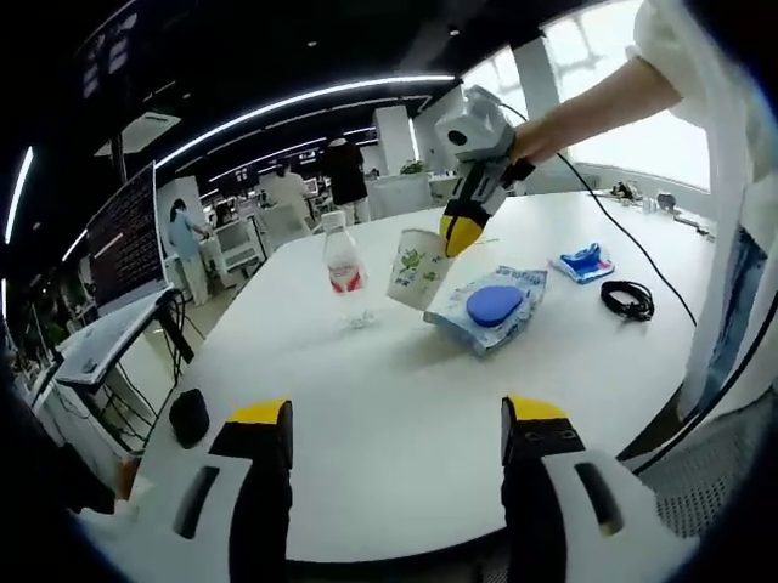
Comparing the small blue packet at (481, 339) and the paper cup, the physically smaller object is the paper cup.
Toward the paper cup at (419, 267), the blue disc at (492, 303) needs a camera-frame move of 4.6 inches to the left, 1.8 inches up and 3.2 inches back.
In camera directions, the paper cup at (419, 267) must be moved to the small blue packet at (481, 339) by 3.1 inches to the right, 3.4 inches down and 0.6 inches forward.
